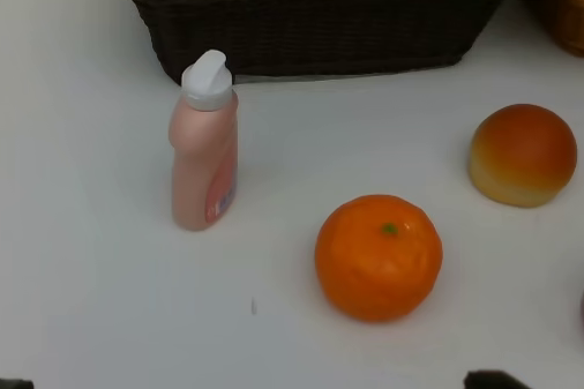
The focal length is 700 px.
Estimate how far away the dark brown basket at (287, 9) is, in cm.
49.3
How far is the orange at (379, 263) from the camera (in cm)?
41.1
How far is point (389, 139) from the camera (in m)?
0.504
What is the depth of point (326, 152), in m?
0.495
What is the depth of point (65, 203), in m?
0.463
